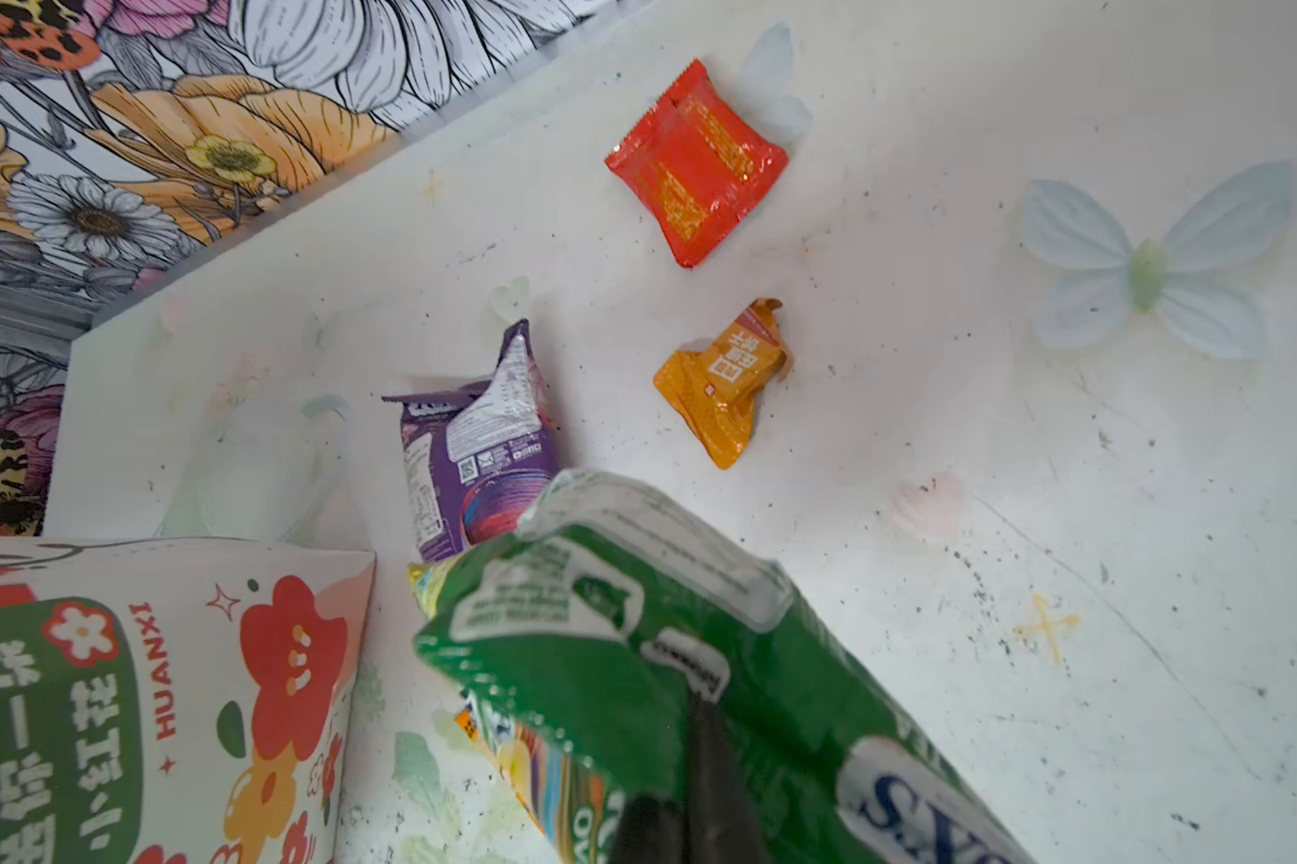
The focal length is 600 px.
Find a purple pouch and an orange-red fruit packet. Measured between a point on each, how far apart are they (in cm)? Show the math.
Purple pouch: pixel (478, 433), depth ≈ 34.4 cm
Orange-red fruit packet: pixel (697, 162), depth ≈ 35.9 cm
Gap in the image plane ≈ 19.7 cm
Depth gap = 35.9 - 34.4 = 1.5 cm
Distance = √(gap in the image plane² + depth gap²) = √(19.7² + 1.5²) = 19.8 cm
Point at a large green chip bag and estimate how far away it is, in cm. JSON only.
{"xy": [608, 611], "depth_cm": 9.2}
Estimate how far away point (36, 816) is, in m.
0.182
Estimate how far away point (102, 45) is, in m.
0.430
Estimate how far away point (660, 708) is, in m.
0.083
